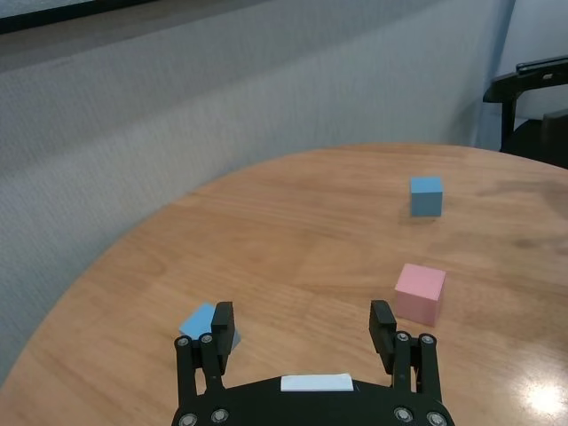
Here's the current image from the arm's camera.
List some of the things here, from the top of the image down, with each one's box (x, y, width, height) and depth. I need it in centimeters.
- blue cube: [410, 177, 33, 40], 34.8 cm
- pink cube: [395, 264, 51, 63], 25.2 cm
- blue cube: [179, 304, 62, 45], 26.5 cm

